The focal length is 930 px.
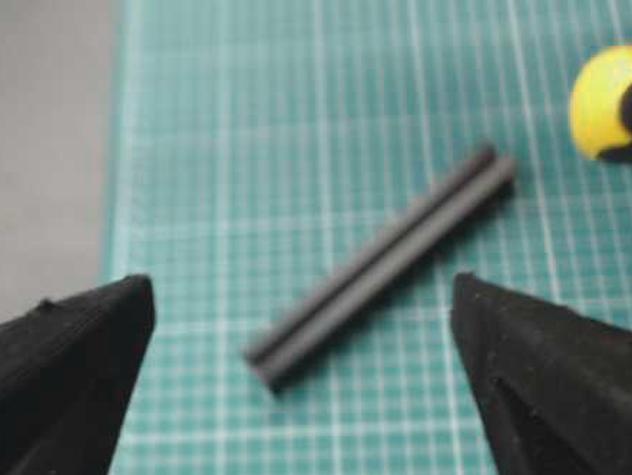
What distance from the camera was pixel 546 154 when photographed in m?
0.422

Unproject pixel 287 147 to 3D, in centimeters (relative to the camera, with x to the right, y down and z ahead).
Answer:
(-1.4, -4.3, 44.2)

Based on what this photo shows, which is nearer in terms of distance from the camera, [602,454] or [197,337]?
[602,454]

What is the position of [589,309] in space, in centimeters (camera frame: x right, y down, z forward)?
(11.3, 3.0, 39.0)

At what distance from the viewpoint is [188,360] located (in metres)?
0.402

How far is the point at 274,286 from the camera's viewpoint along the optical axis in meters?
0.412

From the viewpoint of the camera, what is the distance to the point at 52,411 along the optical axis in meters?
0.106

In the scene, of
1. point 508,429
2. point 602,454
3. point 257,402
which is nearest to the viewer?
point 602,454

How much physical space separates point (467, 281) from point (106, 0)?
0.393 metres

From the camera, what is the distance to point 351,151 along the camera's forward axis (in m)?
0.437

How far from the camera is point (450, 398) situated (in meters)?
0.381

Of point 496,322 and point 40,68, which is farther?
point 40,68

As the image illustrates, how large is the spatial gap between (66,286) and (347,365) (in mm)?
135

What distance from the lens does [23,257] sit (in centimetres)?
43.4

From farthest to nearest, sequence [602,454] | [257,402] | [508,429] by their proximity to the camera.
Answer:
[257,402], [508,429], [602,454]

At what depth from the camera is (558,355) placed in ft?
0.362

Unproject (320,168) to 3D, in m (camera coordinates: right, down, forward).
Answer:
(0.002, -0.032, 0.435)

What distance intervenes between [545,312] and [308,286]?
285 mm

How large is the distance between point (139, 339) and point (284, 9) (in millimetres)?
355

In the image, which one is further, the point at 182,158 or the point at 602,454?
the point at 182,158

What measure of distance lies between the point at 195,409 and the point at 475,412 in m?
0.116

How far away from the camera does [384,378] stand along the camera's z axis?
1.272 ft

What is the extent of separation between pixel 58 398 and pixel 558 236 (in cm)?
32.7
